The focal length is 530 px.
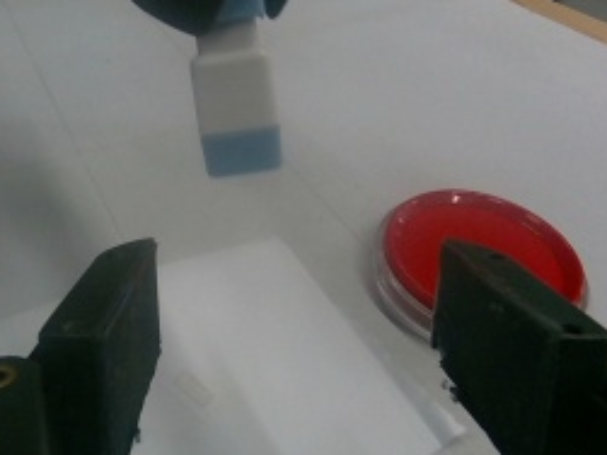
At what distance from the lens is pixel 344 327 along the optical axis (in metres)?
0.194

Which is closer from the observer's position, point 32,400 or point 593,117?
point 32,400

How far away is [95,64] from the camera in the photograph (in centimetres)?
32.3

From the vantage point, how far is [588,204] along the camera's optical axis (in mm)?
267

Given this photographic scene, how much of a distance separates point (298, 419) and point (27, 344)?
96 mm

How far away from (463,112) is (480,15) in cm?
16.2

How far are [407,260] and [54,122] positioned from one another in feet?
0.647

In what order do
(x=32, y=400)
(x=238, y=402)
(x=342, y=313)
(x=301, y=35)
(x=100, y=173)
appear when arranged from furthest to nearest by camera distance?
(x=301, y=35) > (x=100, y=173) > (x=342, y=313) > (x=238, y=402) > (x=32, y=400)

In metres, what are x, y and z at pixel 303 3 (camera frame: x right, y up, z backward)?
(-0.001, 0.177, -0.426)

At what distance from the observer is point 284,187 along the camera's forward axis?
0.252m

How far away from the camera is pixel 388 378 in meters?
0.180

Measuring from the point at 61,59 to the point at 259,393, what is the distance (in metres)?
0.263

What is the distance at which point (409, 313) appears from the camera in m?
0.201

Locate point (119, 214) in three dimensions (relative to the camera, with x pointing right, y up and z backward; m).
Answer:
(-0.081, 0.006, -0.225)

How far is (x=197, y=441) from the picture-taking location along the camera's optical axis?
6.08 inches

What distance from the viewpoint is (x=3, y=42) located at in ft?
1.089

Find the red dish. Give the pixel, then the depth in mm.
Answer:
[480, 221], 227 mm

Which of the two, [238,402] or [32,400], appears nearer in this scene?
[32,400]
